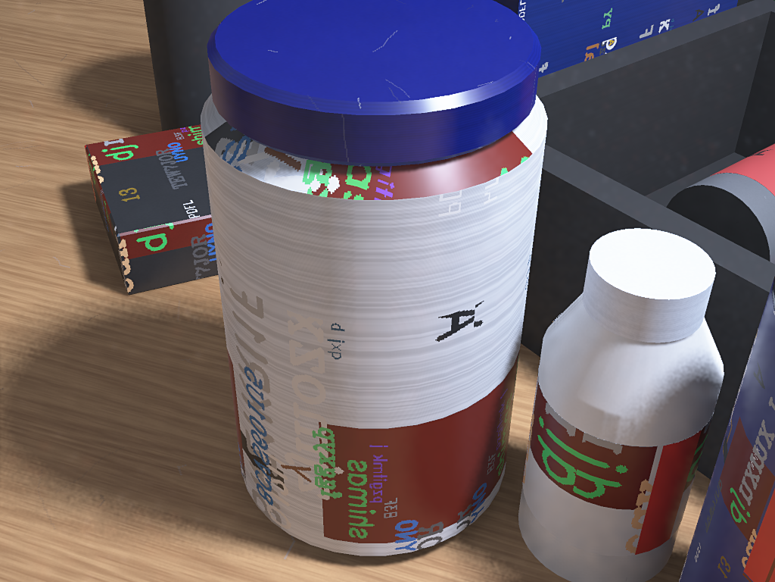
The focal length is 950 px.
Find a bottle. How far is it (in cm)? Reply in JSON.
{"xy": [621, 411], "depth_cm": 23.2}
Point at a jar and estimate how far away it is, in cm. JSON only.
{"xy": [373, 257], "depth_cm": 21.0}
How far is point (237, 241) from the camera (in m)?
0.23
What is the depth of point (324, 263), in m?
0.21
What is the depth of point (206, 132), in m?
0.22
